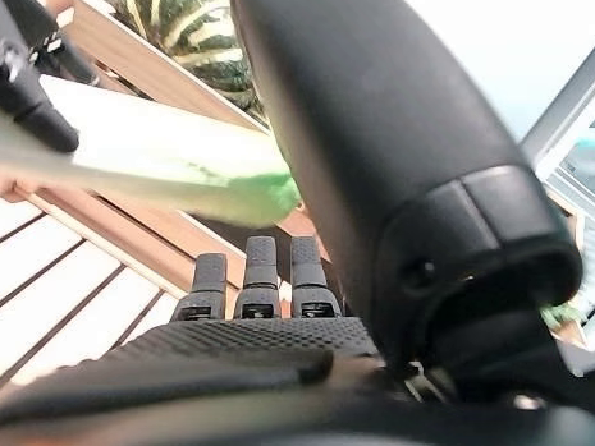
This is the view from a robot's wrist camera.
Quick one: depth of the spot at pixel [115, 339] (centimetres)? 55.7 cm
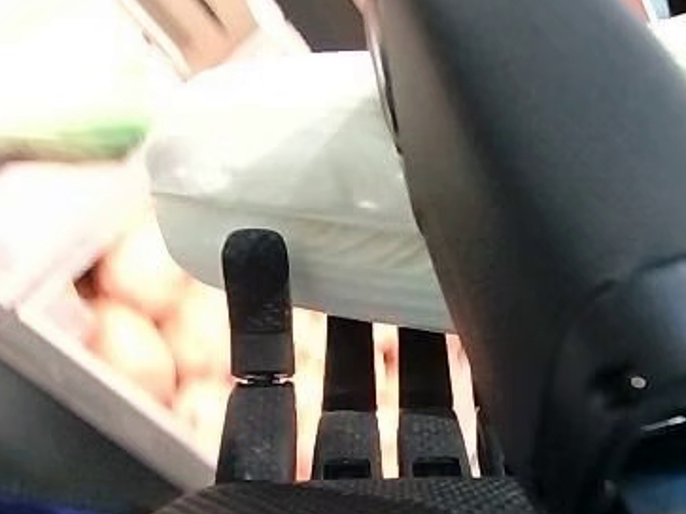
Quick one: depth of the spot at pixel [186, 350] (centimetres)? 48.5 cm
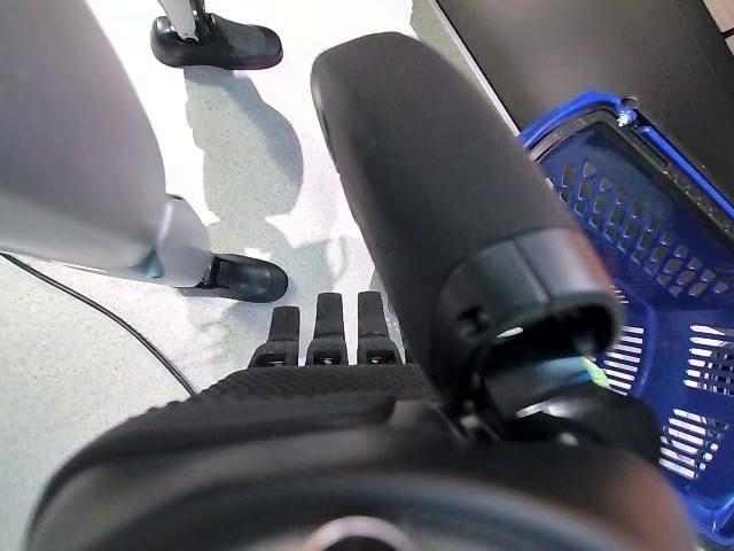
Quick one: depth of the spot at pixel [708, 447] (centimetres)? 40.0 cm
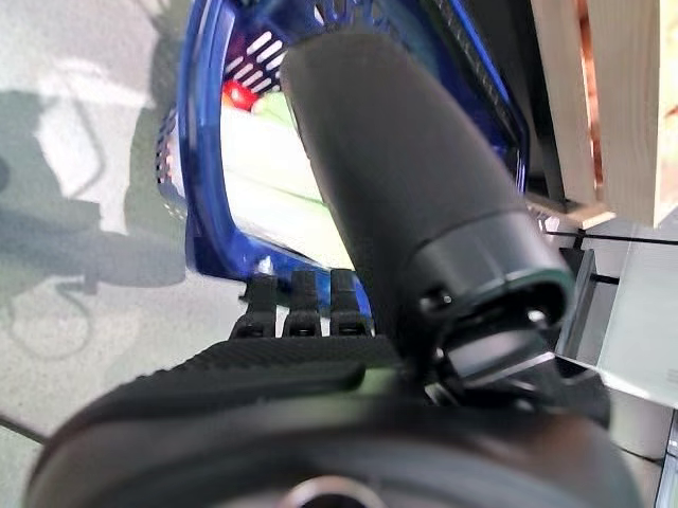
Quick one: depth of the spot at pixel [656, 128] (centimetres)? 32.3 cm
